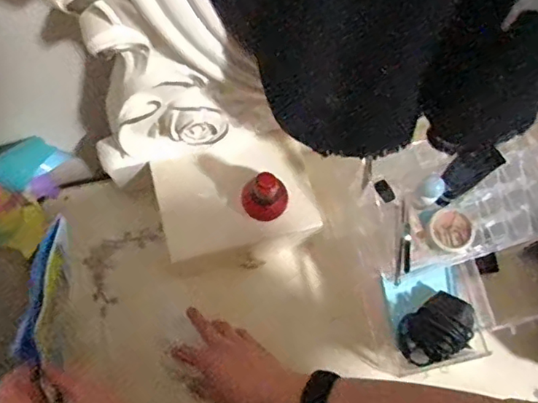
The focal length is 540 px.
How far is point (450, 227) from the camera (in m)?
0.578
